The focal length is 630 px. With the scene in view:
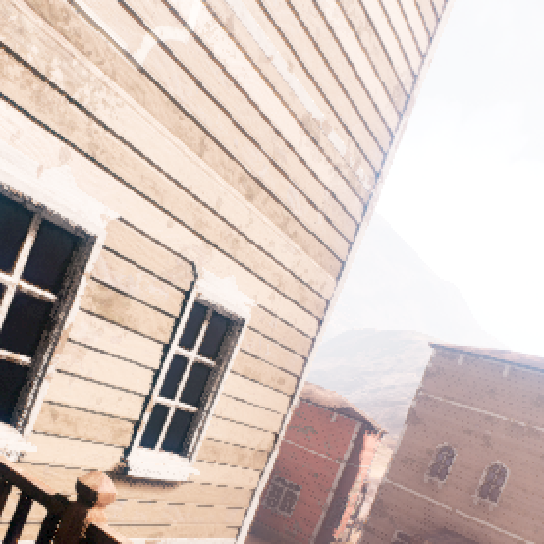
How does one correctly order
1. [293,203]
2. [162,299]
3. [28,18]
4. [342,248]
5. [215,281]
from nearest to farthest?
[28,18] → [162,299] → [215,281] → [293,203] → [342,248]

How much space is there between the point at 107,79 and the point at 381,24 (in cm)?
351

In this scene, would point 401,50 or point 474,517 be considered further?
point 474,517

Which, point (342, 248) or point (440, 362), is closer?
point (342, 248)

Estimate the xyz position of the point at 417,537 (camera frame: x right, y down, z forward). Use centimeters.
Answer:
(522, 985, 2361)

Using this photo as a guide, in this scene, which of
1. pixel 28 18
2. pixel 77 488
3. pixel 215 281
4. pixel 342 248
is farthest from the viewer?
pixel 342 248

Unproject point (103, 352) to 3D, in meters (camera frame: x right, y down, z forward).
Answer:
(-1.17, 0.56, 4.18)

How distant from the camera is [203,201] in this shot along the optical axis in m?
4.77

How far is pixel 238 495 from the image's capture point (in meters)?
6.29

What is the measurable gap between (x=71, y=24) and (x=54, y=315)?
64.9 inches

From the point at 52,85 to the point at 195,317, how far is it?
441 centimetres

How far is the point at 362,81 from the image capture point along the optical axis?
6446mm

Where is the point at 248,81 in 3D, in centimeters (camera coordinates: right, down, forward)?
(-22, -137, 495)

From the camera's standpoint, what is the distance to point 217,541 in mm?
6101

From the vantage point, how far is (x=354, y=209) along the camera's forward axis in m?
6.94

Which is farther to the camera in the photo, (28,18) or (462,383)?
(462,383)

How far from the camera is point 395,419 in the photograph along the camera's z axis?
230 ft

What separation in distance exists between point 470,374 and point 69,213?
25.8m

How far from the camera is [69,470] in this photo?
4.12 meters

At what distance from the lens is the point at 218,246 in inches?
199

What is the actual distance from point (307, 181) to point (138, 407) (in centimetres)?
261

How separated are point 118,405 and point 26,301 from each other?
538 cm

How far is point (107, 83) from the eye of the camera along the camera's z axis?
3.77 m
